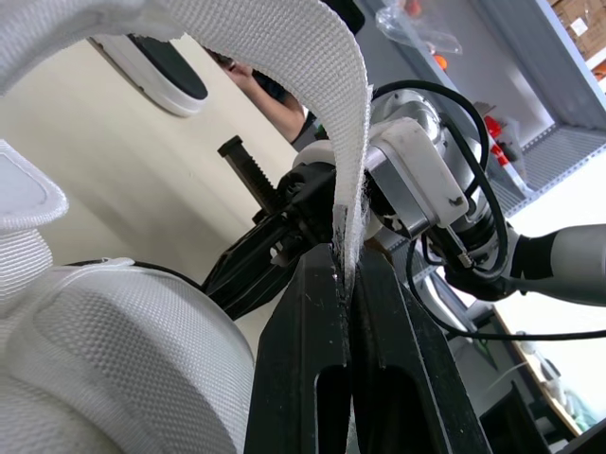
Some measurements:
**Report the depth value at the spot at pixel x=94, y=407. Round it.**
Estimated at 0.07 meters.

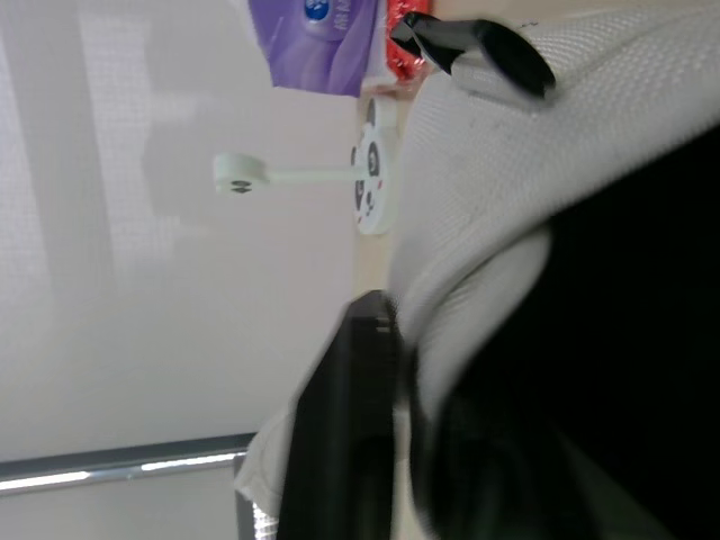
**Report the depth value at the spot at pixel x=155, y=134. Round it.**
Estimated at 0.55 meters.

